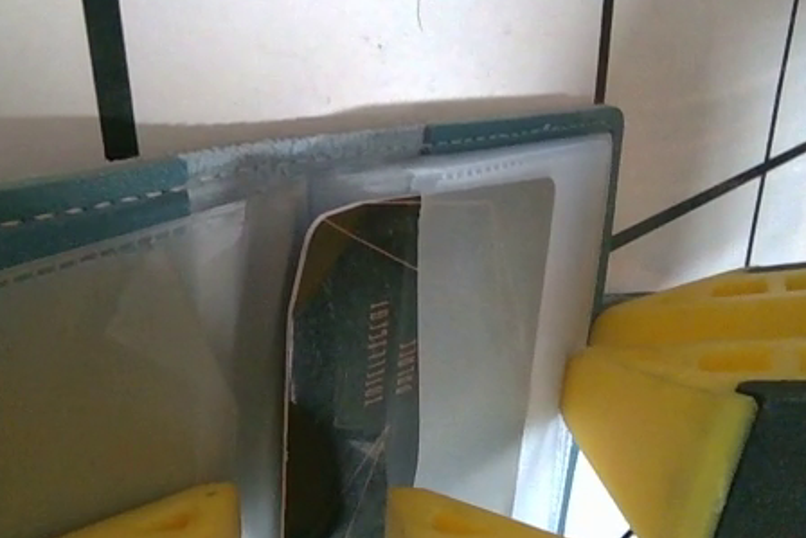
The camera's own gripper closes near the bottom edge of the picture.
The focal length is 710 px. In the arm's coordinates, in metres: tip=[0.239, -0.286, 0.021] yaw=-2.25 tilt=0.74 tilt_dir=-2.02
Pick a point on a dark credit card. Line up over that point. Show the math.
Dark credit card: at (351, 367)
Where the gripper would land: (312, 520)
Error right in the image ≈ 0.006 m
Error up in the image ≈ 0.021 m
Image right, in the arm's axes = (cos(yaw), sin(yaw)) = (cos(-2.25), sin(-2.25)) = (-0.628, -0.778)
Image up, in the arm's axes = (-sin(yaw), cos(yaw)) = (0.778, -0.628)
Move = error right × image right + error up × image up = 0.006 × (-0.628, -0.778) + 0.021 × (0.778, -0.628) = (0.013, -0.018) m
Goal = tip + move = (0.239, -0.286) + (0.013, -0.018) = (0.252, -0.304) m
Length of the move = √(0.013² + (-0.018)²) = 0.022 m
Already lined up (within 0.02 m)? 0.022 ≥ 0.02, so no
